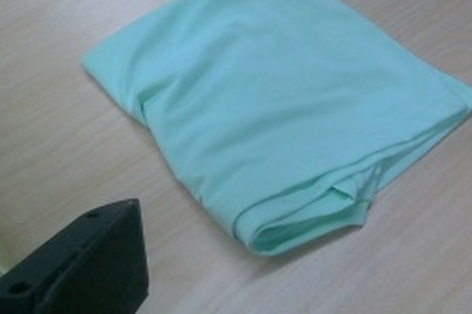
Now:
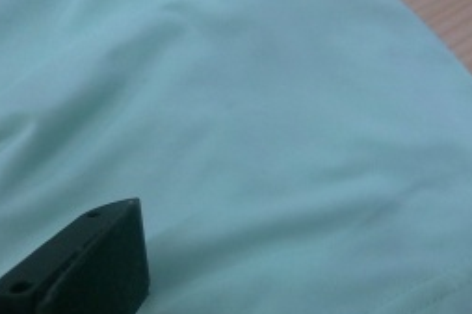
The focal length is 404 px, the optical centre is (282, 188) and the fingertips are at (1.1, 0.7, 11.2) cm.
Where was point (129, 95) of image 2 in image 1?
[217, 66]
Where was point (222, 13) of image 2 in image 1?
[256, 25]
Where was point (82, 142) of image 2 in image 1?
[198, 87]
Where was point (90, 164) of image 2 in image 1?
[204, 96]
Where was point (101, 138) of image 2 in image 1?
[207, 85]
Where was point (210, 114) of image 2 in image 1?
[257, 70]
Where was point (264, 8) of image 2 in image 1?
[277, 20]
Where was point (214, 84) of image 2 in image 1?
[257, 57]
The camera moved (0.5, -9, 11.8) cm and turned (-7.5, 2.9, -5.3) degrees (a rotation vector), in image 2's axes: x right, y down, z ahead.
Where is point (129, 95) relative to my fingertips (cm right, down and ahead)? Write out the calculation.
In image 1: (217, 66)
Lens distortion: small
Without the rotation = (217, 66) rotated by (7.5, -2.9, 5.3) degrees = (207, -3)
Shift in y = -3 - 95 = -98 px
Pixels from centre = -3 - 188 = -191 px
Depth = (focal length × move down - pixels from centre × move ahead) / shift = (404 × (-9) - (-191) × 11.8) / (-98) = (-3636 - (-2253.8)) / (-98) = -1382.2 / (-98) = 14.1 cm
Right of the camera = (x - centre x) × depth / focal length = (129 - 282) × 14.1 / 404 = -5.3 cm
Down from the camera = (y - centre y) × depth / focal length = (95 - 188) × 14.1 / 404 = -3.2 cm
Offset = (right, down, depth) - fingertips = (-5.3, -3.2, 14.1) - (1.1, 0.7, 11.2) = (-6.4, -3.9, 2.9) cm
Is that point where the fingertips would close? no
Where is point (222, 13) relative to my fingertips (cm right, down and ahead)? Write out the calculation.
In image 1: (256, 25)
Lens distortion: small
Without the rotation = (256, 25) rotated by (7.5, -2.9, 5.3) degrees = (252, -44)
Shift in y = -44 - 13 = -57 px
Pixels from centre = -44 - 188 = -232 px
Depth = (focal length × move down - pixels from centre × move ahead) / shift = (404 × (-9) - (-232) × 11.8) / (-57) = (-3636 - (-2737.6)) / (-57) = -898.4 / (-57) = 15.8 cm
Right of the camera = (x - centre x) × depth / focal length = (222 - 282) × 15.8 / 404 = -2.3 cm
Down from the camera = (y - centre y) × depth / focal length = (13 - 188) × 15.8 / 404 = -6.8 cm
Offset = (right, down, depth) - fingertips = (-2.3, -6.8, 15.8) - (1.1, 0.7, 11.2) = (-3.4, -7.5, 4.6) cm
Is that point where the fingertips would close? no
